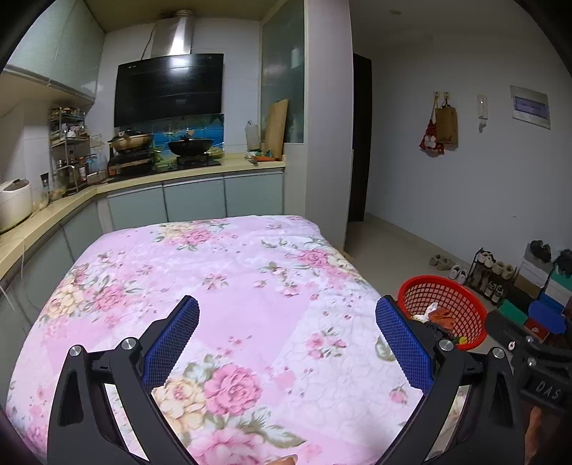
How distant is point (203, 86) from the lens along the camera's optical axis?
4.176 ft

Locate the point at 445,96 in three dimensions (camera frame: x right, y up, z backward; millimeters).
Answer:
(1442, 1268, -1276)

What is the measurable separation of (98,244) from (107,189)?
743 millimetres

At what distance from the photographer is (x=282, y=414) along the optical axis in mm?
165

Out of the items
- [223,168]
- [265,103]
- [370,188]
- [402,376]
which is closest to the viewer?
[402,376]

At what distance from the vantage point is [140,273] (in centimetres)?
37.3

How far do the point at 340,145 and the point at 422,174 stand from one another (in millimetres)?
1221

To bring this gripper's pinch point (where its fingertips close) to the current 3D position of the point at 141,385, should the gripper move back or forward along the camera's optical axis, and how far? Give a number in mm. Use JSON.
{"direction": "back", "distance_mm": 87}

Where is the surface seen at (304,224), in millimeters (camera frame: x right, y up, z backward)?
(53, 38, -628)

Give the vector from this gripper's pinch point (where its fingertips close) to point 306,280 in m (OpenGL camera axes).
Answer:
(0.035, -0.040, -0.246)

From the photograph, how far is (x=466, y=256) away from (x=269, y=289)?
79.38 inches

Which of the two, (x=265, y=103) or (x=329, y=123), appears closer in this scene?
(x=329, y=123)

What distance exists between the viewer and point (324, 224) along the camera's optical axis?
51.76 inches

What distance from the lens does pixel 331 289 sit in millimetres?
354

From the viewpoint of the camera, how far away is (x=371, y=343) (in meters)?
0.246

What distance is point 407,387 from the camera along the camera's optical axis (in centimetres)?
17.8

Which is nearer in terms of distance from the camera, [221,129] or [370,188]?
[221,129]

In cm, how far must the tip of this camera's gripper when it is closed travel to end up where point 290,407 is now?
14.1

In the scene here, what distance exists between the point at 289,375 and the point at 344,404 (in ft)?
0.233

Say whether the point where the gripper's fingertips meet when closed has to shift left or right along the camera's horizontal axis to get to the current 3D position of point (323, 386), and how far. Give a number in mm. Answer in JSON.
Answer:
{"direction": "right", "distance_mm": 41}

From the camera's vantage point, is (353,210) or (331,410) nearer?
(331,410)

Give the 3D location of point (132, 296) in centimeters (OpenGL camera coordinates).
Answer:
(-26.9, -10.4, -30.9)

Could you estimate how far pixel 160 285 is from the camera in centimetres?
34.9

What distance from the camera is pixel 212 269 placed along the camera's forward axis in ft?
1.319

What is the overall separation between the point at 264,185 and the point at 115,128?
128.8 cm

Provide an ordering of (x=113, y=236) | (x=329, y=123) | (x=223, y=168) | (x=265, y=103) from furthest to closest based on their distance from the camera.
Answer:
(x=265, y=103)
(x=223, y=168)
(x=329, y=123)
(x=113, y=236)

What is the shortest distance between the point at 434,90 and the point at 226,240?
222.8 centimetres
